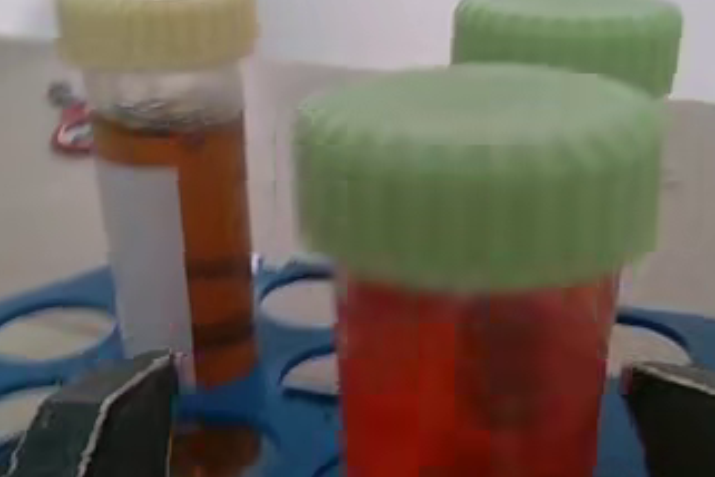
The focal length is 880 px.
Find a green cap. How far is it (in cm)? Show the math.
Pixel: (464, 177)
Edge pixels: (297, 178), (660, 178)
Apparent span = 660 - 297 = 363 px
True span: about 3.3 cm
Distance from the camera = focal length * true span / apparent span = 880 * 3.3 / 363 = 8.0 cm
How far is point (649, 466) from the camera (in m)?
0.098
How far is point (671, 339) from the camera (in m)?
0.188
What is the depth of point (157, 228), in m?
0.161
